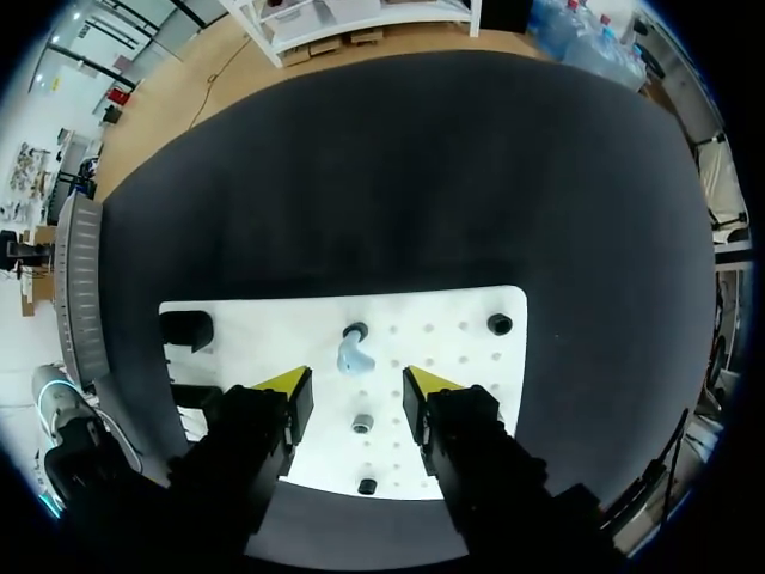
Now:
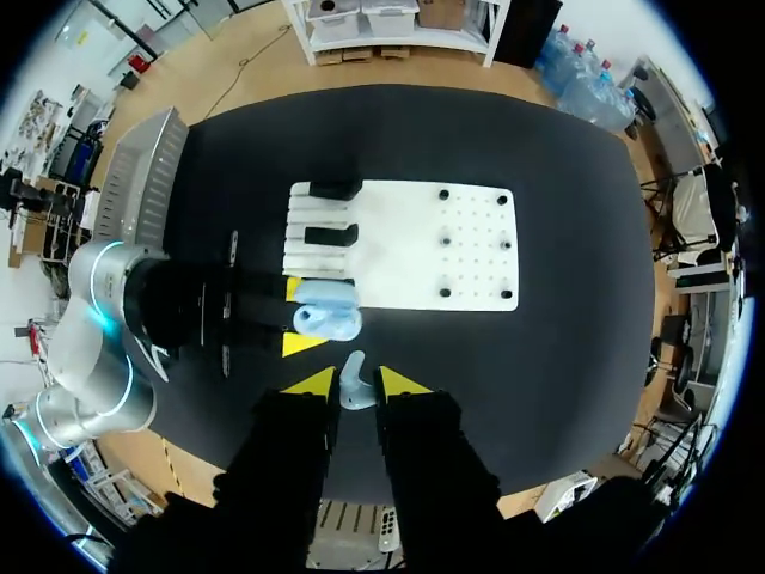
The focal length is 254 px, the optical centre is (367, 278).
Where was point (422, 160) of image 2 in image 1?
[313, 243]
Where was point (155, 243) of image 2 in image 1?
[97, 347]
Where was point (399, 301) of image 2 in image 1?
[307, 481]
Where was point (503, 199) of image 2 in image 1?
[497, 325]
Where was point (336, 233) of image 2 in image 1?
[201, 398]
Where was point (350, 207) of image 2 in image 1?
[215, 350]
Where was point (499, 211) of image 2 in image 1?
[485, 346]
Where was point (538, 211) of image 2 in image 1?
[576, 315]
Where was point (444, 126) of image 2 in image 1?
[360, 143]
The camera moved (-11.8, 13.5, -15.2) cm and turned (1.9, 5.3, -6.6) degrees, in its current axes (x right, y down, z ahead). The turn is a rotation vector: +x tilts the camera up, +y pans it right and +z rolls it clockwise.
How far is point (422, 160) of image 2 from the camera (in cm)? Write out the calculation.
Match in image 1: (313, 243)
Lens distortion: too large to triangulate
Estimated depth: about 30.4 cm
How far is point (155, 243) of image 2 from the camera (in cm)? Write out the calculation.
Match in image 1: (97, 347)
Lens distortion: too large to triangulate
Estimated depth: about 33.3 cm
